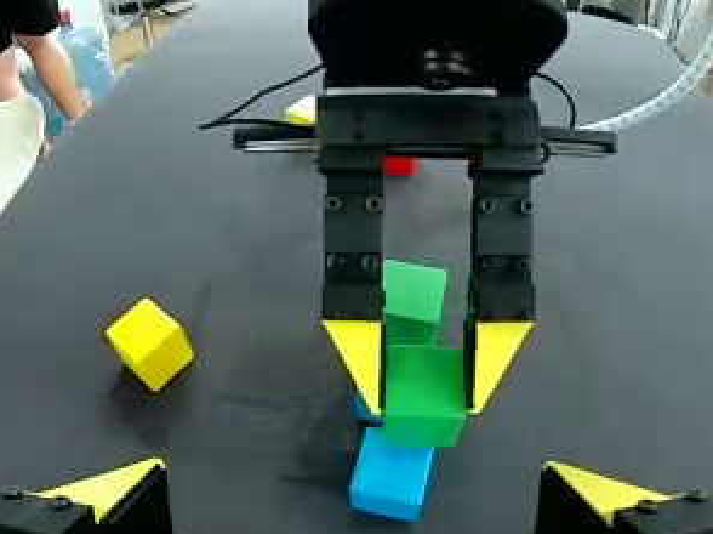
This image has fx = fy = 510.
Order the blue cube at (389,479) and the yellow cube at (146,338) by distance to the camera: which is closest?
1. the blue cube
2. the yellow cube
1.
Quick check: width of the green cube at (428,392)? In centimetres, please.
2.9 cm
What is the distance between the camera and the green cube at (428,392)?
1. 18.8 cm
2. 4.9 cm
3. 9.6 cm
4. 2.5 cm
1.
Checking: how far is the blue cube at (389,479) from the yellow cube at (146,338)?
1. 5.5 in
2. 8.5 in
1.
